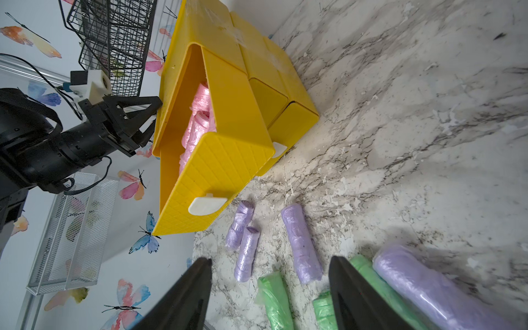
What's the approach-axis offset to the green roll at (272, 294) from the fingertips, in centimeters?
11.5 centimeters

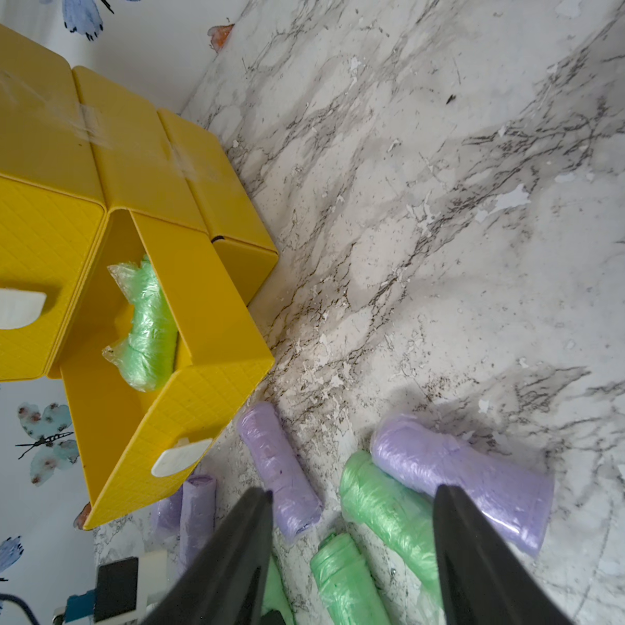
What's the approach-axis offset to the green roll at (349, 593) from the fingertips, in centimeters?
7.4 centimeters

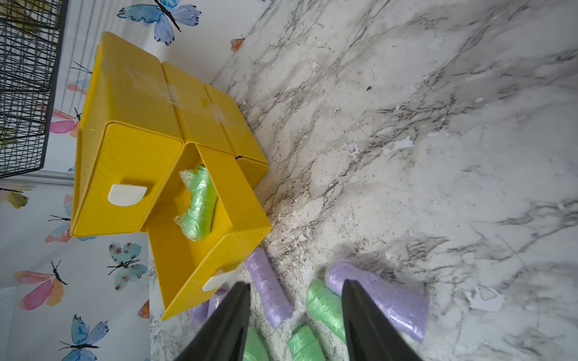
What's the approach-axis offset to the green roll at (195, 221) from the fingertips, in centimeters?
17.6 centimeters

